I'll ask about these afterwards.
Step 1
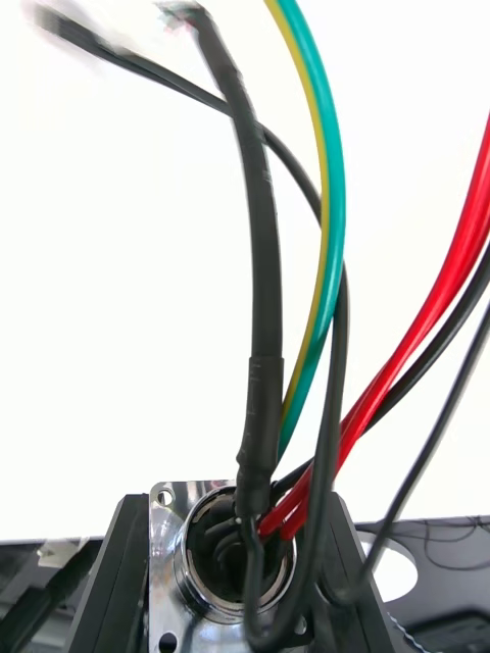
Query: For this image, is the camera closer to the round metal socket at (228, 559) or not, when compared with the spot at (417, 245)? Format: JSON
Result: {"estimate": true}
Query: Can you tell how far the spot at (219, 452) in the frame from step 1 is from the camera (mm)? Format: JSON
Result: {"estimate_mm": 212}
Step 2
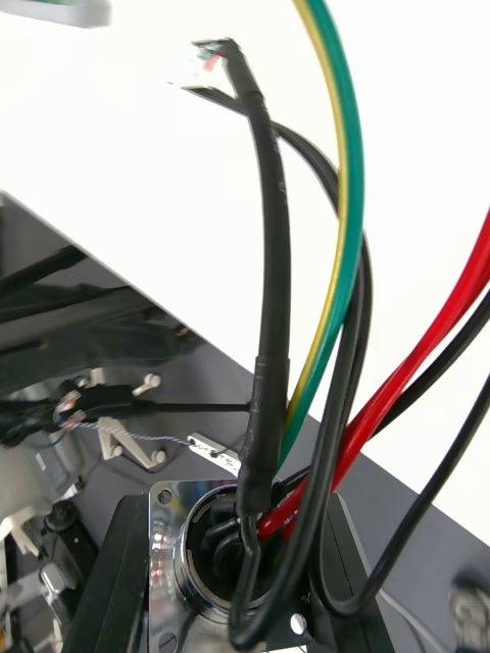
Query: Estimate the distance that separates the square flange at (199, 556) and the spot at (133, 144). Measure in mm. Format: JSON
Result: {"estimate_mm": 505}
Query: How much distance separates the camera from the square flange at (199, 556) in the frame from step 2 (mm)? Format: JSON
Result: {"estimate_mm": 87}
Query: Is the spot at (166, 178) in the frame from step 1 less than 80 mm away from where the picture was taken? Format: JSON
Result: {"estimate": false}
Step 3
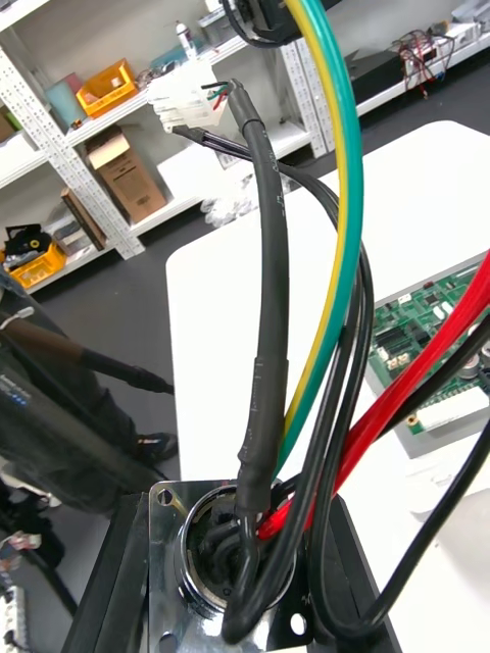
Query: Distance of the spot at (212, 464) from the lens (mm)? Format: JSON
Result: {"estimate_mm": 552}
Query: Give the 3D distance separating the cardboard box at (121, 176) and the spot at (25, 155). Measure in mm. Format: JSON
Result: {"estimate_mm": 525}
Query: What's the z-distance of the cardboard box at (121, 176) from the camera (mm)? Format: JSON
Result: {"estimate_mm": 2342}
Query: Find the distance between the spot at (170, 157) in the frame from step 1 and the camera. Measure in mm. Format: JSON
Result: {"estimate_mm": 133}
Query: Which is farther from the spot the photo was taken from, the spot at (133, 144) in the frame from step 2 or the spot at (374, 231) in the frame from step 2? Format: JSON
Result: {"estimate": "spot at (133, 144) in the frame from step 2"}
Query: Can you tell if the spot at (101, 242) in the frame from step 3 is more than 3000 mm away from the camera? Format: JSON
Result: {"estimate": false}
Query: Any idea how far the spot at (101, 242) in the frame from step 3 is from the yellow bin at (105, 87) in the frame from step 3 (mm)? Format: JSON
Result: {"estimate_mm": 883}
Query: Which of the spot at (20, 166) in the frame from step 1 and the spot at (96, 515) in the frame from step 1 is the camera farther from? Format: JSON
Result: {"estimate": "spot at (96, 515) in the frame from step 1"}
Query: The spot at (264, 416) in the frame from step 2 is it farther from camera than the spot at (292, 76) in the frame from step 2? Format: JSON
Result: {"estimate": false}
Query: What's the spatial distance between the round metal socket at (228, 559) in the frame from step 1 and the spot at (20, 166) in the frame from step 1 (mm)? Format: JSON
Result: {"estimate_mm": 142}
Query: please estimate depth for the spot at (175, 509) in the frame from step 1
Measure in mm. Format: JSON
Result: {"estimate_mm": 95}
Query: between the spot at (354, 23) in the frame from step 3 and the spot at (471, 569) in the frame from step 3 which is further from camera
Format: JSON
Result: {"estimate": "spot at (354, 23) in the frame from step 3"}
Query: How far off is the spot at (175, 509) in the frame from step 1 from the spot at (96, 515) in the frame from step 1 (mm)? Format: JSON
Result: {"estimate_mm": 202}
